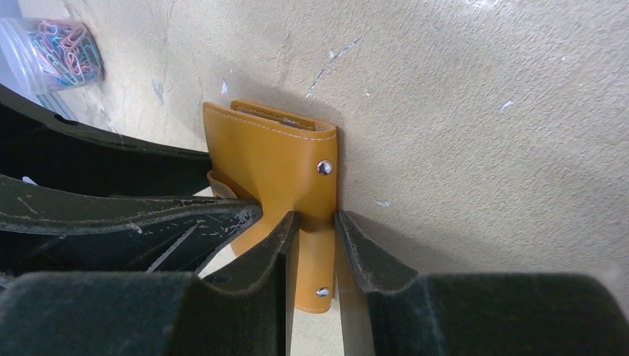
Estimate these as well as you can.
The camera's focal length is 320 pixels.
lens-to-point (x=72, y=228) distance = 9.9 cm
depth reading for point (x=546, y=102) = 8.4 cm
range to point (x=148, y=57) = 22.2 cm
